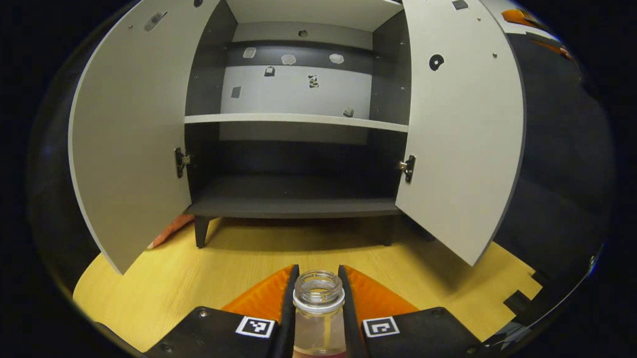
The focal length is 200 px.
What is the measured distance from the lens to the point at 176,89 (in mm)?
235

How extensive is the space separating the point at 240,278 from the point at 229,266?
44mm

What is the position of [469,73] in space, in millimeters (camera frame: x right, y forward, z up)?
(218, 184, 176)

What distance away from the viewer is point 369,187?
19.92 inches

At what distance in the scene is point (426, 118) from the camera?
303 millimetres

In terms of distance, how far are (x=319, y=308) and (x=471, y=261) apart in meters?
0.242

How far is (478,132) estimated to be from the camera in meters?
0.196

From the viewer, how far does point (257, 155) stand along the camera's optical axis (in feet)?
1.871

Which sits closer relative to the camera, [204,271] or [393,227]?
[204,271]

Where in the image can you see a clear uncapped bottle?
(319, 322)

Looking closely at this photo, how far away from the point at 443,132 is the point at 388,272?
325 millimetres

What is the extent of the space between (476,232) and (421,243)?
0.287m

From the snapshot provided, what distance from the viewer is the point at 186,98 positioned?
0.279m

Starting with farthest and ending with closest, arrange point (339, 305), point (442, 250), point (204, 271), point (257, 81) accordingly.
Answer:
point (257, 81) > point (442, 250) > point (204, 271) > point (339, 305)

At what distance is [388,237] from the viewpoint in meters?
0.439

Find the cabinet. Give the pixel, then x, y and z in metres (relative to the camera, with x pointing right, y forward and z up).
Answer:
(296, 117), at (-0.038, 0.324, 0.119)

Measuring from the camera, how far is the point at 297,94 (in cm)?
55.1

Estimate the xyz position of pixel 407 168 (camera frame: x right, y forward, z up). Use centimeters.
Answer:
(17.5, 36.2, 2.3)

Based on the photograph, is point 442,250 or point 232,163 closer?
point 442,250

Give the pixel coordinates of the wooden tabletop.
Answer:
[221,266]
